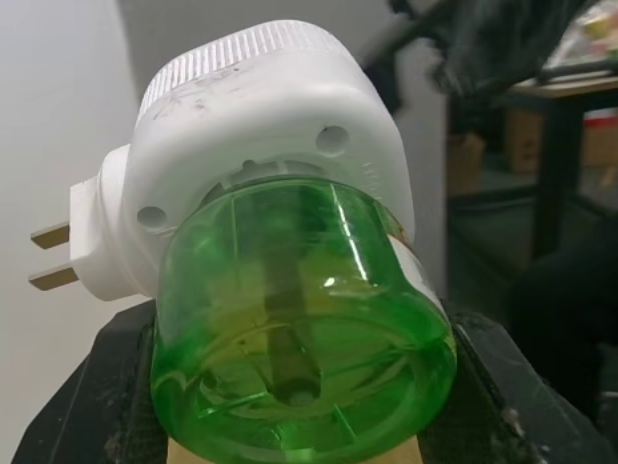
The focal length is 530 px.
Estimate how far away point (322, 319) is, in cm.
6.3
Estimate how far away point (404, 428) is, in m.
0.07
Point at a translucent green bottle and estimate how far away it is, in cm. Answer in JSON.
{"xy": [304, 356], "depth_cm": 6.6}
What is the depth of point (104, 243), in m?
0.10
